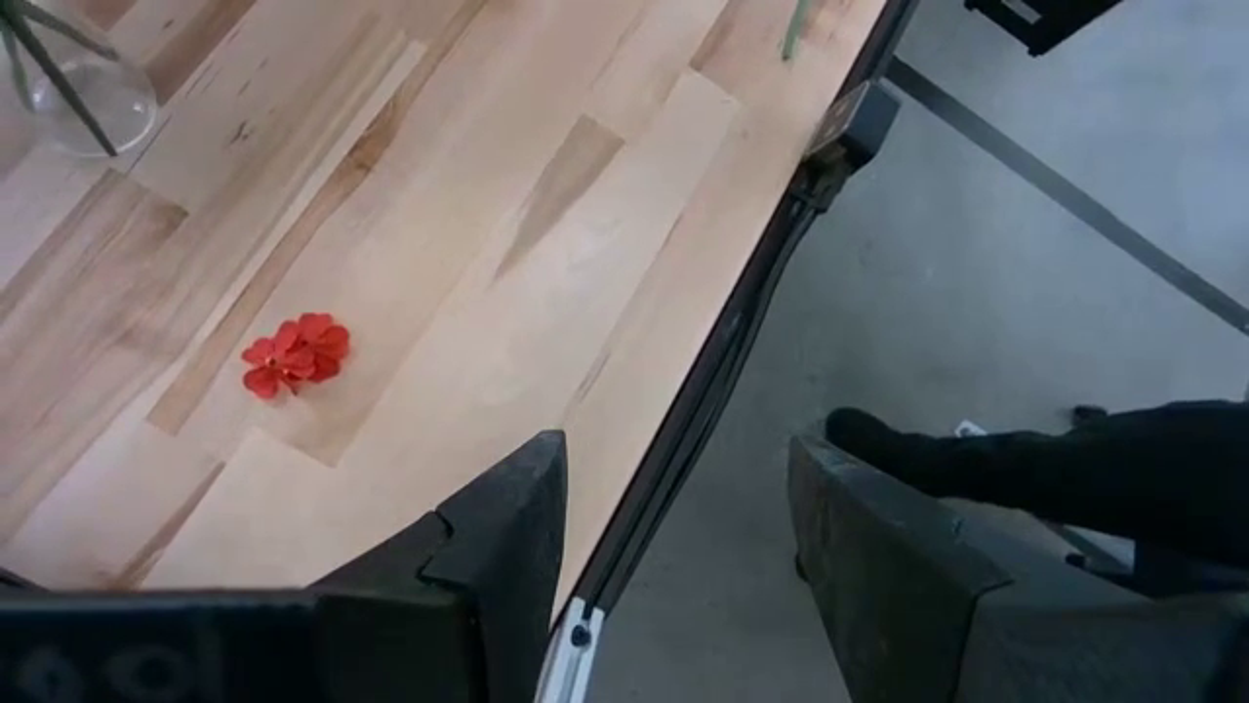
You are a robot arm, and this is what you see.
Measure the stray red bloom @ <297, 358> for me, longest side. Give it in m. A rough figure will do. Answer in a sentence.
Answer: The longest side of the stray red bloom @ <297, 358> is approximately 0.05 metres.
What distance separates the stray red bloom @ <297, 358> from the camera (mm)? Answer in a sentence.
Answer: The camera is separated from the stray red bloom @ <297, 358> by 317 millimetres.
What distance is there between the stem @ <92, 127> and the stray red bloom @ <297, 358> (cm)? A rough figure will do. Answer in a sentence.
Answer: The stem @ <92, 127> and the stray red bloom @ <297, 358> sit about 16 centimetres from each other.
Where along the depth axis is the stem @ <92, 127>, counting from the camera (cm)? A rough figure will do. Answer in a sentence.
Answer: The estimated depth of the stem @ <92, 127> from the camera is 32 centimetres.
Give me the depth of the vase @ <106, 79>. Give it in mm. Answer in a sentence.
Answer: Looking through the camera, the vase @ <106, 79> is about 323 millimetres away.
